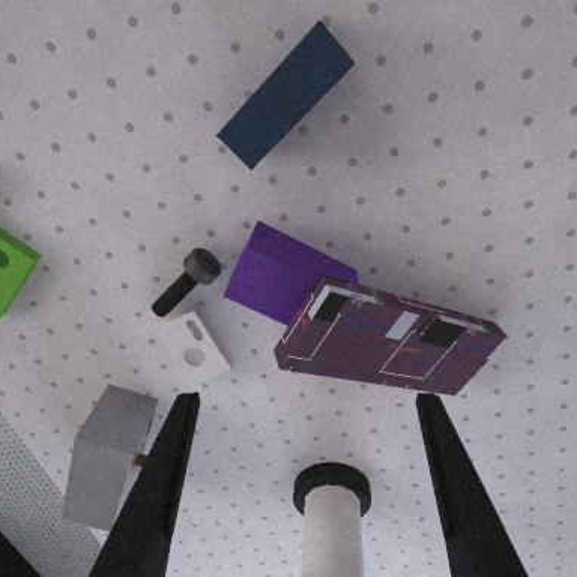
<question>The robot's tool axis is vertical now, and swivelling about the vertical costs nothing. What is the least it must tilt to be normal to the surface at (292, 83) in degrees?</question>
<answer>0</answer>
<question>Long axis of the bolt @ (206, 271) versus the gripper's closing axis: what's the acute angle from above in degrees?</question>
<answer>45</answer>
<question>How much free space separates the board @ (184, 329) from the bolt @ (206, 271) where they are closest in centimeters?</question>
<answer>0.6</answer>
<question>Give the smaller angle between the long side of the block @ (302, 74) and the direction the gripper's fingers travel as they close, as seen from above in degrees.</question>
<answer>44</answer>
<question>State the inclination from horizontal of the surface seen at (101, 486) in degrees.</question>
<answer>0</answer>
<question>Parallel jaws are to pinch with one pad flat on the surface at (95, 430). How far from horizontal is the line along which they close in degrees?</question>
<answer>0</answer>
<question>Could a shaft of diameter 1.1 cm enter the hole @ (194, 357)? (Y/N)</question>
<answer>Y.</answer>
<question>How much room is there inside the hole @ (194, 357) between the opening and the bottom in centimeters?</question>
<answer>0.6</answer>
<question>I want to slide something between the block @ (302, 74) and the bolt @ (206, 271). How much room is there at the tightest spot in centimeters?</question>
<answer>9.4</answer>
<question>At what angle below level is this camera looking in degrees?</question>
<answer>60</answer>
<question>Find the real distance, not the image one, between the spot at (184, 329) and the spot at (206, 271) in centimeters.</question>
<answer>7.9</answer>
